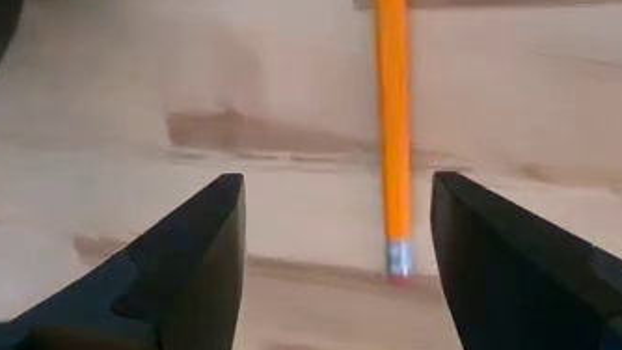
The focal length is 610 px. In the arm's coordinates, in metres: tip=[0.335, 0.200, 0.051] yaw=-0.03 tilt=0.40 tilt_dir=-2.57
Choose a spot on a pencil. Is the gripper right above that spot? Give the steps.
Pencil: pixel (388, 2)
Where the gripper would land: (402, 60)
Error right in the image ≈ -0.005 m
Error up in the image ≈ 0.015 m
Image right, in the arm's axes = (cos(yaw), sin(yaw)) = (cos(-0.03), sin(-0.03)) = (1.000, -0.030)
Image up, in the arm's axes = (-sin(yaw), cos(yaw)) = (0.030, 1.000)
Move = error right × image right + error up × image up = -0.005 × (1.000, -0.030) + 0.015 × (0.030, 1.000) = (-0.005, 0.015) m
Target = tip + move = (0.335, 0.200) + (-0.005, 0.015) = (0.330, 0.215) m
Length of the move = √((-0.005)² + 0.015²) = 0.016 m
Lined up (within 0.02 m)? 0.016 < 0.02, so yes
